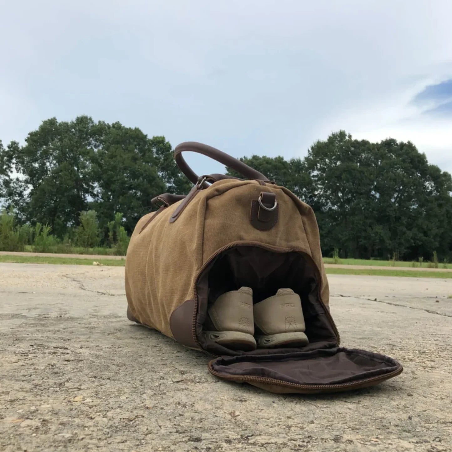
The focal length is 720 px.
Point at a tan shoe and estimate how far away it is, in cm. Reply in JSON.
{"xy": [232, 321], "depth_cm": 116.5}
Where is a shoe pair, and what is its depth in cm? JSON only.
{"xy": [265, 318], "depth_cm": 122.0}
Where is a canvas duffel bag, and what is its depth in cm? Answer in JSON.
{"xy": [231, 262], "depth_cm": 122.0}
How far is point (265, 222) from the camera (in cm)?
120.5
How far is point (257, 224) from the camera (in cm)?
120.1
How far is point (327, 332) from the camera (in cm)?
124.5
